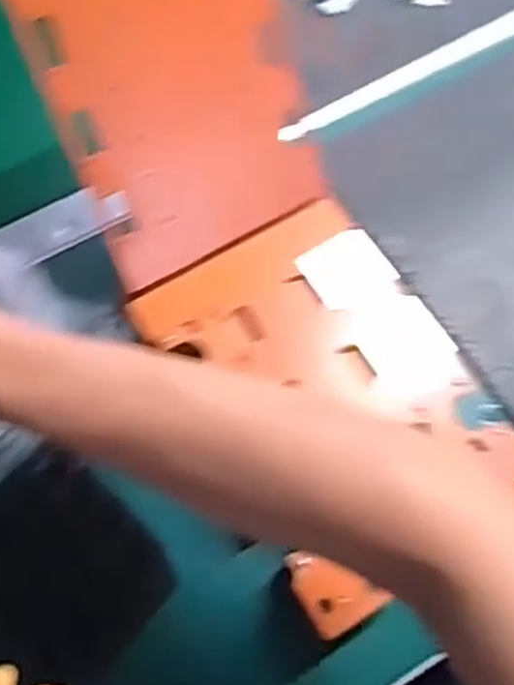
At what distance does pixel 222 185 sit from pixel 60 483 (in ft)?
0.729

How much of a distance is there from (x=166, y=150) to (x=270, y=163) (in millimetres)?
78

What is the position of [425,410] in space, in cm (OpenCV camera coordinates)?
(10.2, 3.8, 49.6)

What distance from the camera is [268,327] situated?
0.516 metres

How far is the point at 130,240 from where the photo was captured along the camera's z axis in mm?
488

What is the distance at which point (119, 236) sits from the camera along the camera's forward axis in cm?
48.4

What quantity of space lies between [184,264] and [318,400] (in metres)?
0.197

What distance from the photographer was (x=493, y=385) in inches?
21.91

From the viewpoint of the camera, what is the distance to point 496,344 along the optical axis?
0.567 metres

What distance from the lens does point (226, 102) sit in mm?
480

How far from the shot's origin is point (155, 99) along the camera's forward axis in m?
0.456

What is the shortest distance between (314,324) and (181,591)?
0.189 meters

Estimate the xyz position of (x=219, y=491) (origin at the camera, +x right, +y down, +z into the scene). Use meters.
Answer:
(-0.018, 0.062, 0.335)

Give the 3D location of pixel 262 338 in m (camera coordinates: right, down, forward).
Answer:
(0.002, -0.006, 0.512)

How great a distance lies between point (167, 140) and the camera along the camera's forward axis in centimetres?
47.3

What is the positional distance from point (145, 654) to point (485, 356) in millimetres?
305

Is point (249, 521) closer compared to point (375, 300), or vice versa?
point (249, 521)

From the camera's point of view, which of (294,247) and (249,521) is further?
(294,247)

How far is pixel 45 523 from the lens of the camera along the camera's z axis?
458 mm

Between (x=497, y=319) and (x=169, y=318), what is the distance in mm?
242
